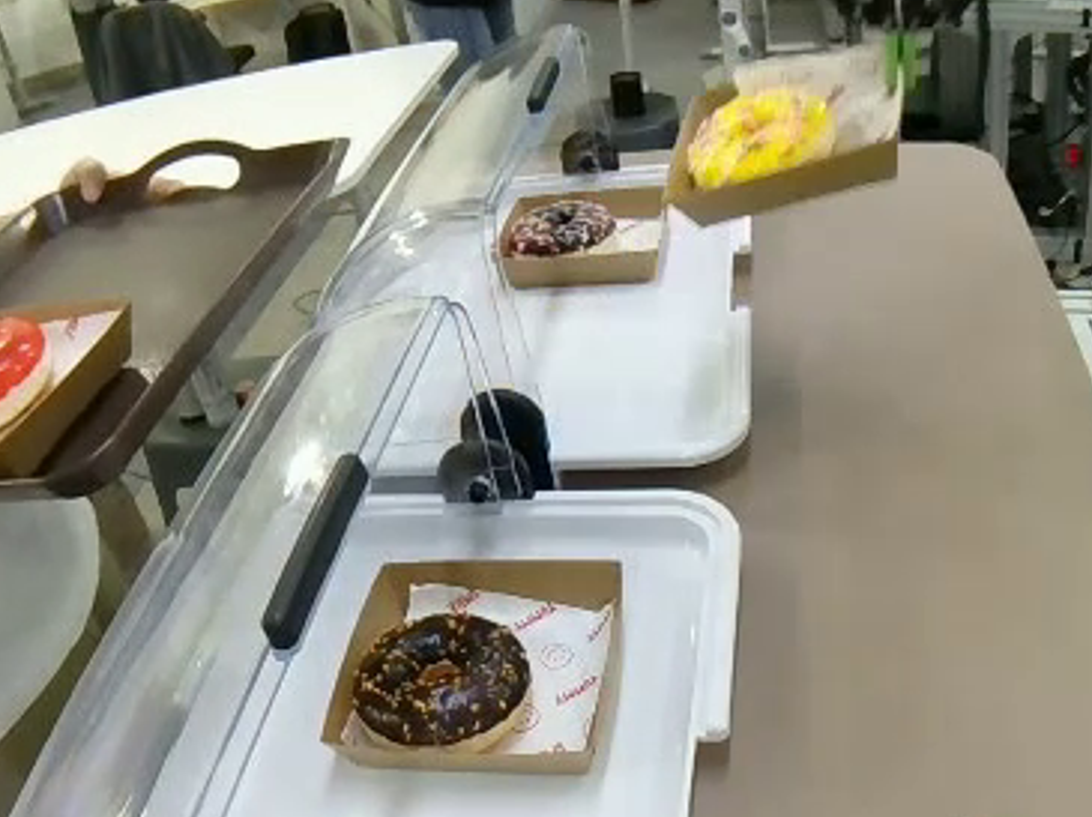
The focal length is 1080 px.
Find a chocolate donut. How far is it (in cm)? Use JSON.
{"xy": [447, 677], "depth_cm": 55.5}
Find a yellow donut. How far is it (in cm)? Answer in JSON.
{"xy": [758, 133], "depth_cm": 58.8}
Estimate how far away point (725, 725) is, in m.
0.510
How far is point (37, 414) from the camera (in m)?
0.501
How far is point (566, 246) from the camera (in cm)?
87.4
